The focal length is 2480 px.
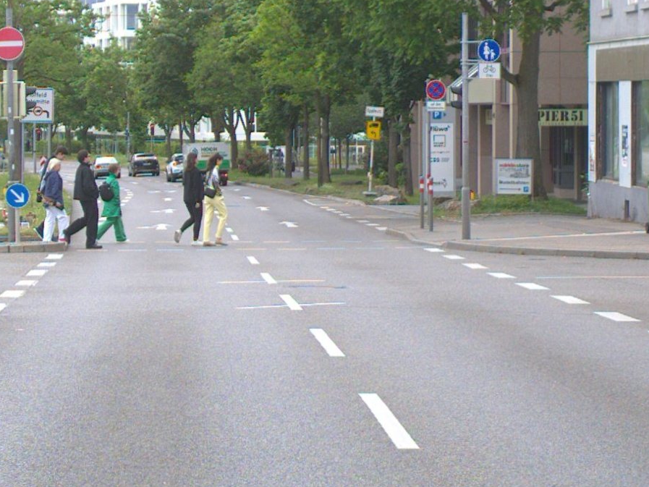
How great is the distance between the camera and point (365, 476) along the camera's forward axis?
1211cm

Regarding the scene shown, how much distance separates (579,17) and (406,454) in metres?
48.6

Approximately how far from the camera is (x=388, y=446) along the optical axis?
13.4 metres

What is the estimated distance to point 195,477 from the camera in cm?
1196

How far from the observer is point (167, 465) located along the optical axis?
1242cm

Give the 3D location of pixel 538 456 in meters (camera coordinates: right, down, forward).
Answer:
(1.12, 1.11, 13.09)

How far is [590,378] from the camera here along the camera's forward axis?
17941mm

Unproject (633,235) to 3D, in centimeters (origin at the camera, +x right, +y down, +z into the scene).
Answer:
(548, -15, 4430)

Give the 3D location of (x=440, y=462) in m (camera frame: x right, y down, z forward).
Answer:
(0.60, 1.11, 12.71)

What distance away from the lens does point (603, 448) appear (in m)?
13.5

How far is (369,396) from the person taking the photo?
16.1m

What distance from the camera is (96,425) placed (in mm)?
14076

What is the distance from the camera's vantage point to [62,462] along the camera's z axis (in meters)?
12.4
